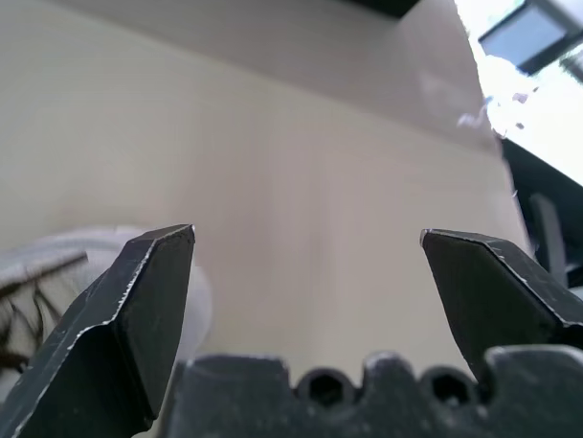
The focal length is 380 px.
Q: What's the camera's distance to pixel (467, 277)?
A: Approx. 0.083 meters
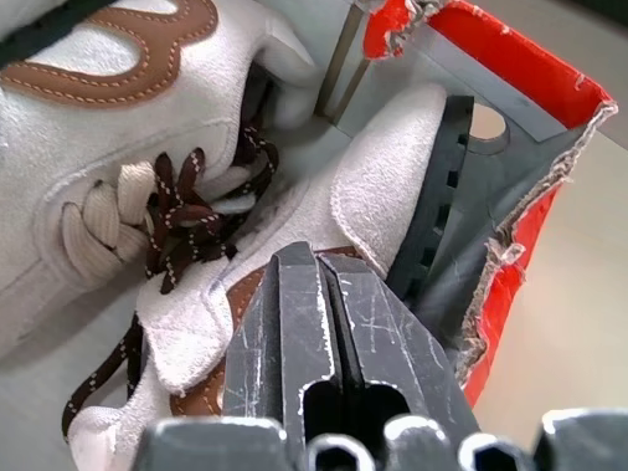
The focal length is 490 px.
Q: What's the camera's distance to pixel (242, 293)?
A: Approx. 0.121 meters
